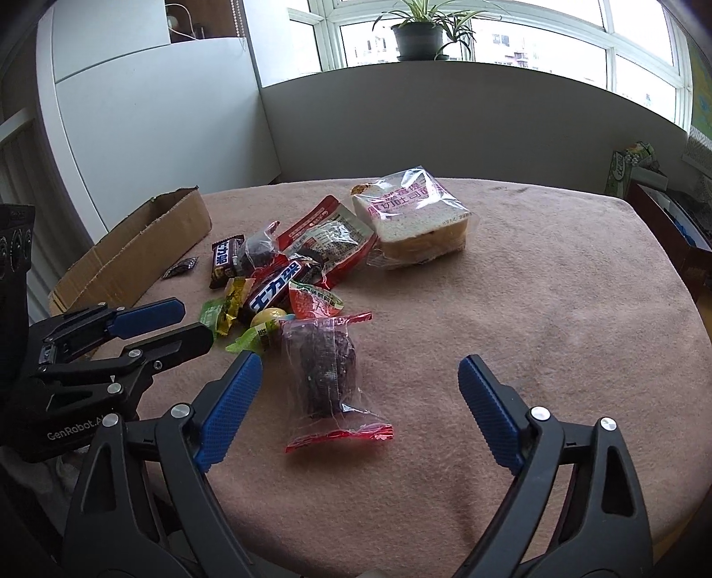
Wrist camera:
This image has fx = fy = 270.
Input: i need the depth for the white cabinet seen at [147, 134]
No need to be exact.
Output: 0.38 m.
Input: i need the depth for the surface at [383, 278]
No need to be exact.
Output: 0.22 m.
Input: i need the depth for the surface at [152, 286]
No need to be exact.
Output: 0.26 m.
